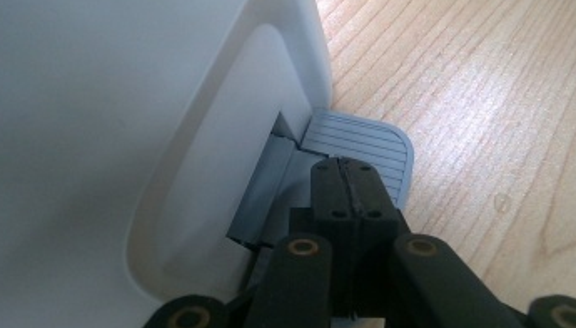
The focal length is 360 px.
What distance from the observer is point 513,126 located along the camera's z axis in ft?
0.391

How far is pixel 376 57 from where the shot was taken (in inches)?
5.73

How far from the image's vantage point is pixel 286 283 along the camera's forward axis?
0.196ft

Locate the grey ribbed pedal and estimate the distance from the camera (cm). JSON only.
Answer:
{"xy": [366, 144], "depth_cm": 11.3}

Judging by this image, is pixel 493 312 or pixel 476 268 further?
pixel 476 268

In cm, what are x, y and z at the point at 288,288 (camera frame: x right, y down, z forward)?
(0.0, 2.0, 5.9)

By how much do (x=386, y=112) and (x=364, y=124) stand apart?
18mm

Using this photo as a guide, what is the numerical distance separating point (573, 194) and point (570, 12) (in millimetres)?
73

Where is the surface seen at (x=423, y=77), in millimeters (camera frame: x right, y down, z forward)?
(52, -33, 136)

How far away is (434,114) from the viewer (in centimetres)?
12.9

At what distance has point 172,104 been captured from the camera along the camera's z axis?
62 millimetres

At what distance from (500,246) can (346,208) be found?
0.060 m

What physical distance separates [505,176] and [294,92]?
0.238 feet

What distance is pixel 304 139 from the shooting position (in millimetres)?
112

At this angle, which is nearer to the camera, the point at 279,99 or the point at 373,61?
the point at 279,99

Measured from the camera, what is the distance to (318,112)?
0.118m

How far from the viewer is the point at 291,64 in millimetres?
103

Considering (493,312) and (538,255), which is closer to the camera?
(493,312)
